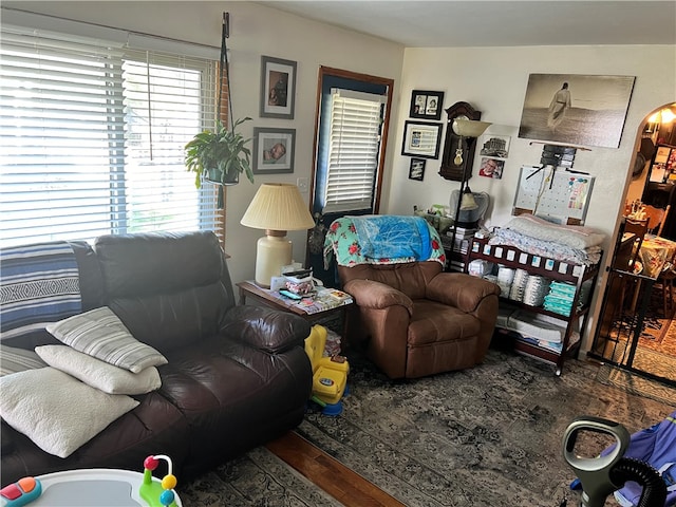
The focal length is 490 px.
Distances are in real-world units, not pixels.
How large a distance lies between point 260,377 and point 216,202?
1.42 meters

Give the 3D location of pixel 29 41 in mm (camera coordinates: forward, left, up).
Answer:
(2316, 1466, 1005)

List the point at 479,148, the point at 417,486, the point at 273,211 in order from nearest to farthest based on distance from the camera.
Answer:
the point at 417,486
the point at 273,211
the point at 479,148

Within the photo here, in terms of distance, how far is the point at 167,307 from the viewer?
104 inches

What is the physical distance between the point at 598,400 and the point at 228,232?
2.80 m

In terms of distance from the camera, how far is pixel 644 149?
17.3ft

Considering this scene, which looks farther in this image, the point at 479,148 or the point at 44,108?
the point at 479,148

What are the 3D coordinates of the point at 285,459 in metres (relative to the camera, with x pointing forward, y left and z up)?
(2.48, 0.27, -1.05)

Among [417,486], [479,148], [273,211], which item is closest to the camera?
[417,486]

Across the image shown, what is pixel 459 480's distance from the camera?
96.3 inches

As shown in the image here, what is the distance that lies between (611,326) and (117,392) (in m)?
4.07

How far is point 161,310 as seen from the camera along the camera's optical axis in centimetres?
262

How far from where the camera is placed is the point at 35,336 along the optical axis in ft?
7.13

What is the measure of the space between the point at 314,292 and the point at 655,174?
526 centimetres

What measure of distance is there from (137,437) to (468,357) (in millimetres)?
2333

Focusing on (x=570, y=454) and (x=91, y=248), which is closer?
(x=570, y=454)

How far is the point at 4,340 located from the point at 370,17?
2.86 metres

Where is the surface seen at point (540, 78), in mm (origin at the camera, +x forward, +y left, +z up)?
(3830, -1587, 1372)

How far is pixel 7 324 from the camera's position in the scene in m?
2.11

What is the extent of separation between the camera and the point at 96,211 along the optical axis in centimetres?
276

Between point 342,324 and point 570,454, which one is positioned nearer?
point 570,454

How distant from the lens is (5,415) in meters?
1.74

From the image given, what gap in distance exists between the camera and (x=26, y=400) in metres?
1.77
